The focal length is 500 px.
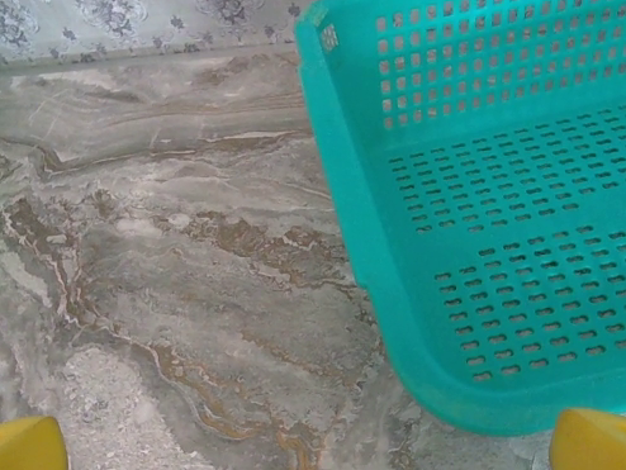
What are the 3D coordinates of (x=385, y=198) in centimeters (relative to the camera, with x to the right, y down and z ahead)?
(4.9, -2.4, 33.5)

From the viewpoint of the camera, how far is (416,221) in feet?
1.051

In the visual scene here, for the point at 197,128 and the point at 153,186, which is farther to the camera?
the point at 197,128

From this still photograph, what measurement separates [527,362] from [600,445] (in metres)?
0.192

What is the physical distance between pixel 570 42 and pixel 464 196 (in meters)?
0.125

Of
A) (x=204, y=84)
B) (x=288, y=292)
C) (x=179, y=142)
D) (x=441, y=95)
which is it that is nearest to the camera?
(x=288, y=292)

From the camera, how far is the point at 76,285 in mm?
330

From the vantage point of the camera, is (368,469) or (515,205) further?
(515,205)

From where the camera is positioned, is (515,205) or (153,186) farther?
(153,186)

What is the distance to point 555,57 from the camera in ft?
1.111

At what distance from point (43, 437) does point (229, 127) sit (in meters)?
0.342

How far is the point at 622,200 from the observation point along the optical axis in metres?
0.308

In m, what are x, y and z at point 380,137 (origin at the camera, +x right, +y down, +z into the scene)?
(0.048, -0.069, 0.354)

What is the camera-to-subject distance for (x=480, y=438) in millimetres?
242

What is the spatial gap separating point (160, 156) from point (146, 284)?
0.119 m

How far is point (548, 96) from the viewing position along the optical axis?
1.165 feet

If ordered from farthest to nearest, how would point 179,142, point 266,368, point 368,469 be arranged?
point 179,142 > point 266,368 > point 368,469

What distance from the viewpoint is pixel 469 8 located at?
30.9 centimetres

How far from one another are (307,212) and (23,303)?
202 mm

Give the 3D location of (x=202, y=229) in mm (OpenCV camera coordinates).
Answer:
(-78, -3, 344)

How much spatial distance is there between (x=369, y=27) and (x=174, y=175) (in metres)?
0.179

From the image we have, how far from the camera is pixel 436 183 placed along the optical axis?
0.336 metres

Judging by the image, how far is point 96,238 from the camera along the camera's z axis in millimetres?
352
